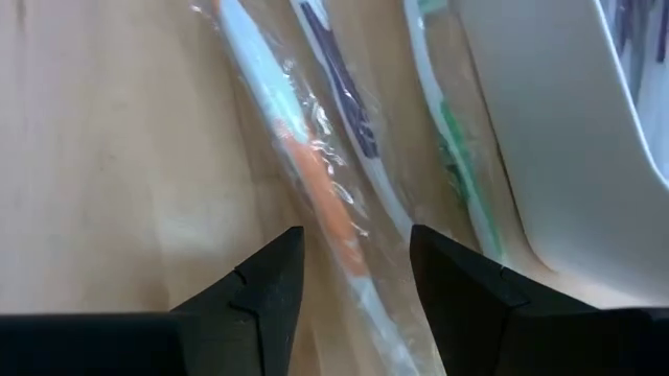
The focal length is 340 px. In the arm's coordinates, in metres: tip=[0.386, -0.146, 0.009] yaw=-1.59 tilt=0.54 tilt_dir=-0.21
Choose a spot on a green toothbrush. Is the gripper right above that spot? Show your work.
Green toothbrush: pixel (454, 157)
Going straight down, the gripper lands at: (357, 243)
Gap right in the picture ≈ 0.037 m
Gap up in the picture ≈ 0.032 m
Picture right, in the arm's axes = (cos(yaw), sin(yaw)) = (cos(-1.59), sin(-1.59)) = (-0.019, -1.000)
Picture up, in the arm's axes = (-sin(yaw), cos(yaw)) = (1.000, -0.019)
Move = gap right * picture right + gap up * picture up = 0.037 * (-0.019, -1.000) + 0.032 * (1.000, -0.019) = (0.031, -0.038) m
Goal = tip + move = (0.386, -0.146) + (0.031, -0.038) = (0.417, -0.184) m
Length of the move = sqrt(0.031^2 + (-0.038)^2) = 0.049 m
Lined up (within 0.02 m)? 0.049 >= 0.02, so no
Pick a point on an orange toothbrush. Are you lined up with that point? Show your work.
Orange toothbrush: pixel (313, 198)
Going straight down, the gripper lands at: (357, 243)
Gap right in the picture ≈ -0.016 m
Gap up in the picture ≈ 0.016 m
Picture right, in the arm's axes = (cos(yaw), sin(yaw)) = (cos(-1.59), sin(-1.59)) = (-0.019, -1.000)
Picture up, in the arm's axes = (-sin(yaw), cos(yaw)) = (1.000, -0.019)
Move = gap right * picture right + gap up * picture up = -0.016 * (-0.019, -1.000) + 0.016 * (1.000, -0.019) = (0.016, 0.016) m
Goal = tip + move = (0.386, -0.146) + (0.016, 0.016) = (0.402, -0.130) m
Length of the move = sqrt(0.016^2 + 0.016^2) = 0.023 m
Lined up (within 0.02 m)? 0.023 >= 0.02, so no
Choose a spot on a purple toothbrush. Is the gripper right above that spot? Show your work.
Purple toothbrush: pixel (340, 77)
Going straight down, the gripper lands at: (357, 243)
Gap right in the picture ≈ -0.006 m
Gap up in the picture ≈ 0.061 m
Picture right, in the arm's axes = (cos(yaw), sin(yaw)) = (cos(-1.59), sin(-1.59)) = (-0.019, -1.000)
Picture up, in the arm's axes = (-sin(yaw), cos(yaw)) = (1.000, -0.019)
Move = gap right * picture right + gap up * picture up = -0.006 * (-0.019, -1.000) + 0.061 * (1.000, -0.019) = (0.061, 0.005) m
Goal = tip + move = (0.386, -0.146) + (0.061, 0.005) = (0.447, -0.141) m
Length of the move = sqrt(0.061^2 + 0.005^2) = 0.061 m
Lined up (within 0.02 m)? 0.061 >= 0.02, so no
